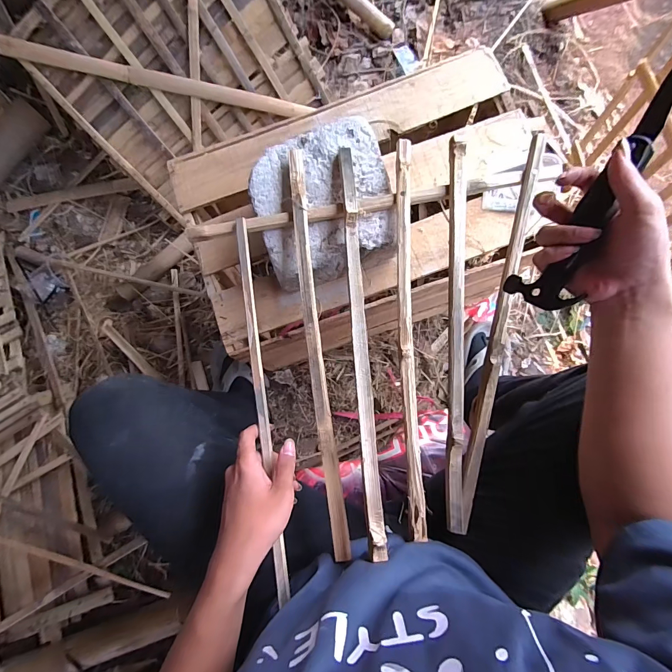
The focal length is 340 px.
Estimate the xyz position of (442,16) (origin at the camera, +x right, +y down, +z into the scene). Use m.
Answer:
(0.306, -0.914, 1.072)

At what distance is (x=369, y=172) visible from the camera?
496 mm

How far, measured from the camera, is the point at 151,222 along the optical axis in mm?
986

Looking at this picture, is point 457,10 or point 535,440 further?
point 457,10

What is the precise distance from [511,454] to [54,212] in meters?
1.26

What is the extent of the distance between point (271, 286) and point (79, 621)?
0.84 metres

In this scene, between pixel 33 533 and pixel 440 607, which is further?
pixel 33 533

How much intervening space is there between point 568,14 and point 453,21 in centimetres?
29.6

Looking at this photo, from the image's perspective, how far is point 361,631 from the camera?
25.3cm

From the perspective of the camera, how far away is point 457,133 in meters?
0.61

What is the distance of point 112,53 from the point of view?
772mm

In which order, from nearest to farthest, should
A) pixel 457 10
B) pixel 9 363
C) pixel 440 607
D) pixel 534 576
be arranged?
pixel 440 607, pixel 534 576, pixel 9 363, pixel 457 10

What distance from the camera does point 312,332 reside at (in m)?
0.43

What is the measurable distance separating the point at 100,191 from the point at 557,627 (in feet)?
4.20

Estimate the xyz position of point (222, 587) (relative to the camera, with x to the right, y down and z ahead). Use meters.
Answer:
(-0.102, 0.228, 0.287)

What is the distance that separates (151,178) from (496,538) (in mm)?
1057

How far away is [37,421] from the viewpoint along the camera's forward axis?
75.3 centimetres

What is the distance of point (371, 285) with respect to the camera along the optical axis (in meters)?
0.57

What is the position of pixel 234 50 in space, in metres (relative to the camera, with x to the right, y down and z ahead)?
(-0.228, -0.625, 0.807)

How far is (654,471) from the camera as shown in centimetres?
30.2

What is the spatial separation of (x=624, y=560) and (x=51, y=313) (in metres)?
1.20

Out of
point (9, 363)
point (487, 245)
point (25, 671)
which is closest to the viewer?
point (487, 245)

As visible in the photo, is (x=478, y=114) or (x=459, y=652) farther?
(x=478, y=114)
